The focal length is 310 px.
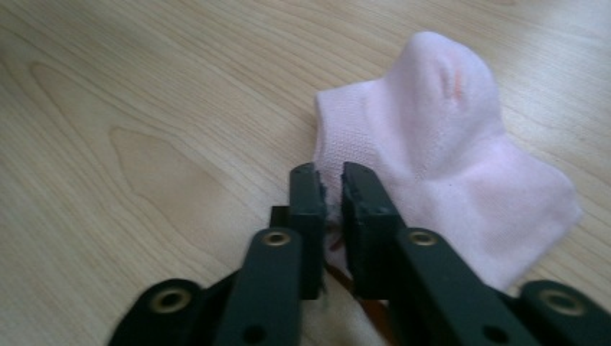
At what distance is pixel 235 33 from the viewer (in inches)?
6.46

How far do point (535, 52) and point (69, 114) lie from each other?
0.233 meters

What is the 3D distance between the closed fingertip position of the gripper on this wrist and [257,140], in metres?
0.040

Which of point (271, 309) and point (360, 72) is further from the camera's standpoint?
point (360, 72)

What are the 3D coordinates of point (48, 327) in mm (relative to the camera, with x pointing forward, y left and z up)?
(91, 75, -45)

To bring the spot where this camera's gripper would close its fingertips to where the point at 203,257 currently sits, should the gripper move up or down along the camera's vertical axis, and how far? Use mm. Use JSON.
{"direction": "down", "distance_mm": 20}

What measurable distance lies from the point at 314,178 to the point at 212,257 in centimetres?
4.5

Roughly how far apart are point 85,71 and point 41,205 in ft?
0.226

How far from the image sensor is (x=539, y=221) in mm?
87

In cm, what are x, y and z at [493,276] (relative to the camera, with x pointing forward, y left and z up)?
(8.3, -5.1, -2.7)

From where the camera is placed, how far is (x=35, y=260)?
0.329 feet

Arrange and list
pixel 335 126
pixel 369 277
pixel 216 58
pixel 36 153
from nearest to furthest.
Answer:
pixel 369 277
pixel 335 126
pixel 36 153
pixel 216 58

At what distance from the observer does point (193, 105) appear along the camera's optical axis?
0.450 feet

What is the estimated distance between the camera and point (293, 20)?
0.173 metres

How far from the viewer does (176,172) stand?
120 mm

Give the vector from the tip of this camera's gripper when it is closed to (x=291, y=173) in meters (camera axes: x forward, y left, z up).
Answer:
(-0.019, 0.013, 0.008)

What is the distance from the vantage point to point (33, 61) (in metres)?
0.146

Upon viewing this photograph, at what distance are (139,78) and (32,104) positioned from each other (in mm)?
44

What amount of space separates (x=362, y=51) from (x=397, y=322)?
0.442 ft

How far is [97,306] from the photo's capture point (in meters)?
0.095

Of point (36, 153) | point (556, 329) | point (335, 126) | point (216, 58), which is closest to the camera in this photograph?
point (556, 329)

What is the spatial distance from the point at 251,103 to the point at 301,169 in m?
0.059

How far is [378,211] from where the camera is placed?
73mm

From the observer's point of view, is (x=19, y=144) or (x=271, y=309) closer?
(x=271, y=309)

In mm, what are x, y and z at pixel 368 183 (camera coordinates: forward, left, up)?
(84, -17, -3)

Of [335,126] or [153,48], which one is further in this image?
[153,48]

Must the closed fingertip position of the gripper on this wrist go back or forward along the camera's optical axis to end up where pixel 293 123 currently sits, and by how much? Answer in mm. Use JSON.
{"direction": "forward", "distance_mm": 23}
